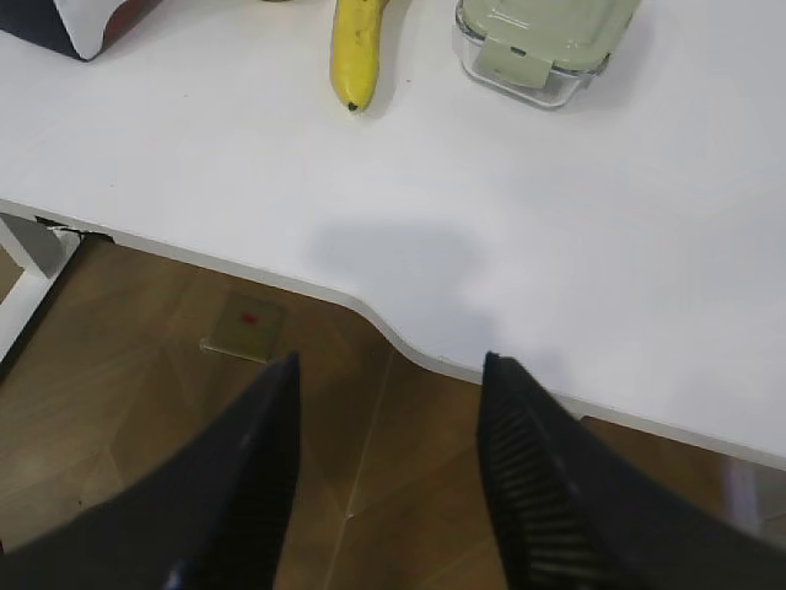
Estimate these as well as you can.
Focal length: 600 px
### Do we move right or left to line up with the banana?
left

### How far does the TCP still need to travel forward to reach the level of the banana?
~341 millimeters

### Which way, up or down in its own camera frame, should the end effector shift to point directly at the banana?
up

